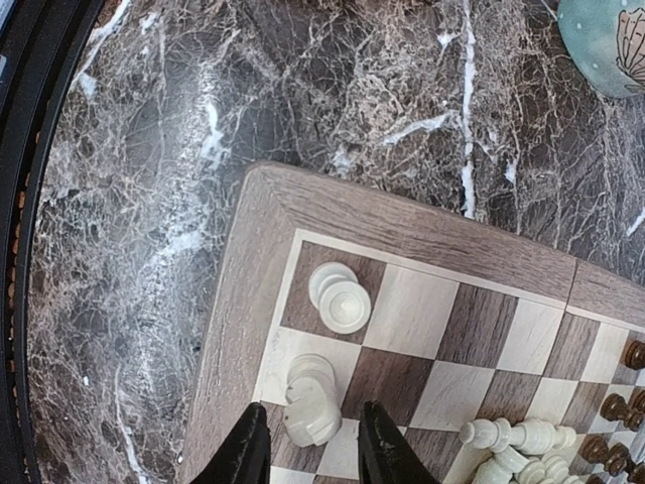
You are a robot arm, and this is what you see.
Give me the depth of the surface at x=291, y=55. Use inches. Just the number.
5.3

Give me the depth of the white knight located at x=307, y=394. Use inches. Just the number.
3.7

Give me the depth of the surface at x=278, y=188. Use inches. Just the number.
4.5

